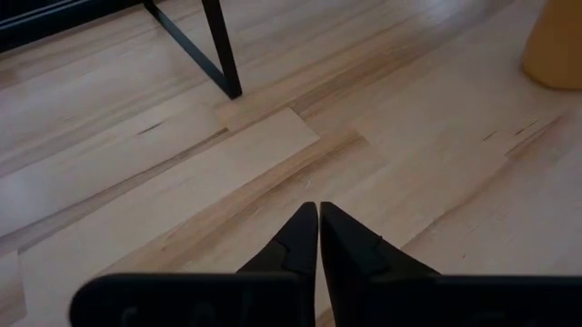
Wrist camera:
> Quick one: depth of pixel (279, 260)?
Looks like 64mm.
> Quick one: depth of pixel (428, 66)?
Looks like 259mm.
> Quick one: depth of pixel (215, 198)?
Looks like 198mm.
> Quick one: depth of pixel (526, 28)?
Looks like 282mm.
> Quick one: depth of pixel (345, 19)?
Looks like 308mm.
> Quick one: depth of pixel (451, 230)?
Looks like 177mm.
